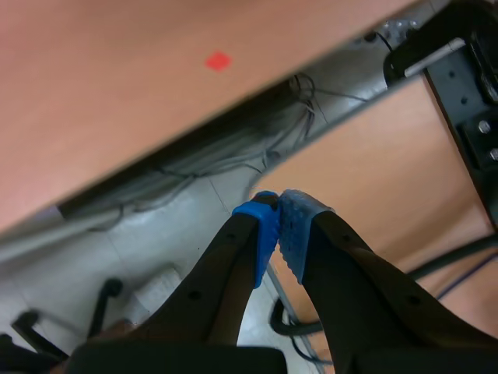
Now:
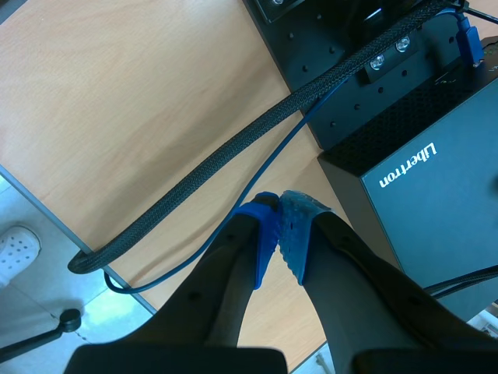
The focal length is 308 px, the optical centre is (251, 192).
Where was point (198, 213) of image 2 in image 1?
hidden
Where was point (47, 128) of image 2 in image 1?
hidden
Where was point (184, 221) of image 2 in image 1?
hidden
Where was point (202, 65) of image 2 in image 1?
[417, 194]
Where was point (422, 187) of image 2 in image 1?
out of view
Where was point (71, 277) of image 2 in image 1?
hidden
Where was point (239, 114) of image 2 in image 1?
[440, 234]
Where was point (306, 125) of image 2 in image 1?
out of view
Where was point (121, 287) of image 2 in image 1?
[309, 355]
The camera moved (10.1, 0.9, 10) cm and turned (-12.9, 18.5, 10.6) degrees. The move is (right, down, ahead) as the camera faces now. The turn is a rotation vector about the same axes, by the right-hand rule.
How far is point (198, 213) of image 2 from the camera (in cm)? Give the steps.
Match in image 1: hidden, so can't triangulate
Depth: about 30.0 cm
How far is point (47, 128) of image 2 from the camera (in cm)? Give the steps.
Match in image 1: hidden, so can't triangulate
Depth: about 24.4 cm
